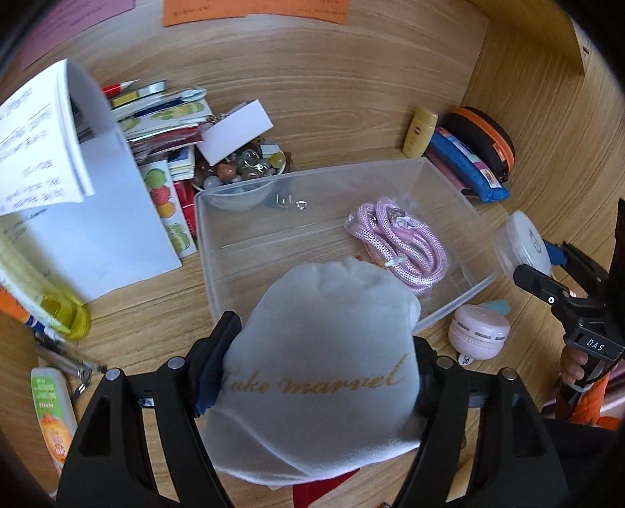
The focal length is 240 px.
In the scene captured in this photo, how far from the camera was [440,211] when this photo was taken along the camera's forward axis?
0.834 feet

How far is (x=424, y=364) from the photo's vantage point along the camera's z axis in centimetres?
7.6

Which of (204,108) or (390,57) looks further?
(390,57)

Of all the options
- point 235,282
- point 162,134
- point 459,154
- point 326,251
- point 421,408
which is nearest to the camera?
point 421,408

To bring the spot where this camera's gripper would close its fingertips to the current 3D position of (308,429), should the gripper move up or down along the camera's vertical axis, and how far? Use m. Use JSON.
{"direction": "down", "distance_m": 0.023}

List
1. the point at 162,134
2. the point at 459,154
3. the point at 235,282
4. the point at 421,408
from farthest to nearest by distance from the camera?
the point at 459,154 > the point at 235,282 > the point at 162,134 > the point at 421,408

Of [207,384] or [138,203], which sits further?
[138,203]

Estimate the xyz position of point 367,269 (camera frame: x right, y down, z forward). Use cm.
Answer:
(2.6, 0.8, 11.3)

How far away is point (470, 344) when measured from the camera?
16.4 cm

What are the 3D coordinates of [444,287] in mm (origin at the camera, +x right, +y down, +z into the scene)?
(148, 39, 240)

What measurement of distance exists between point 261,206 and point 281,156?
0.210ft

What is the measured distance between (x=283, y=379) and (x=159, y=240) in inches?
6.82

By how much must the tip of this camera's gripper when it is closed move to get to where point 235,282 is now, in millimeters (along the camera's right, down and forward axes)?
(-73, -7, 86)

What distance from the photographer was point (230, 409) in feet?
0.230

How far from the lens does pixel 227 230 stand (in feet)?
0.782

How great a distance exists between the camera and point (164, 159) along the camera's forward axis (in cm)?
15.0

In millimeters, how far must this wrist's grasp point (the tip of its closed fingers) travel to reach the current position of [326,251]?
125

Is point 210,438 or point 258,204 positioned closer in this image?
point 210,438

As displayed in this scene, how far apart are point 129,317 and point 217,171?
168mm

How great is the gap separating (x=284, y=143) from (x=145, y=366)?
1.027 ft

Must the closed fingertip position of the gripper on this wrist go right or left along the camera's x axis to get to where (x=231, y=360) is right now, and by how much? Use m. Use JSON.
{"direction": "left", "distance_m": 0.032}

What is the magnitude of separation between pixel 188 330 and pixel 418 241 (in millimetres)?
246

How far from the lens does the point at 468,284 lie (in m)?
0.237

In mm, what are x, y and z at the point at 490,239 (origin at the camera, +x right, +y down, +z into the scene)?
(180, -14, 195)

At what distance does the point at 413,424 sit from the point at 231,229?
9.12 inches

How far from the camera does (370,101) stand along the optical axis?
307mm

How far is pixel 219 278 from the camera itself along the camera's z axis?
8.54 inches
